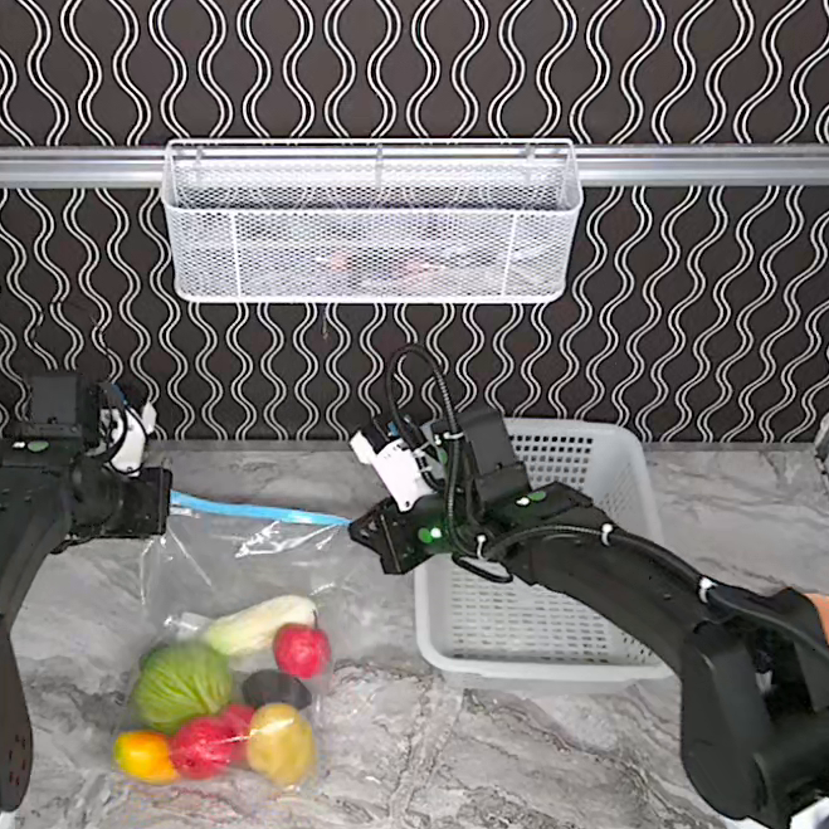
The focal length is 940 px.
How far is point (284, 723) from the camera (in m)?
0.871
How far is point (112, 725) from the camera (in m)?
1.004
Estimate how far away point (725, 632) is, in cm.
59.6
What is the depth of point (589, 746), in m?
0.967
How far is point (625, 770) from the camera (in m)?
0.952
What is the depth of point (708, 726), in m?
0.578
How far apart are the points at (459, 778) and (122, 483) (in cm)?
43.9
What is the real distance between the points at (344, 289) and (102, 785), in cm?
54.9
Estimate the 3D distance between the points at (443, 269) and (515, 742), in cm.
48.1
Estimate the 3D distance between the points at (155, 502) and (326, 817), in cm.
34.7
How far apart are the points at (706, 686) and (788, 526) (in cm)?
68.9
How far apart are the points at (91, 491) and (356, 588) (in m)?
0.401
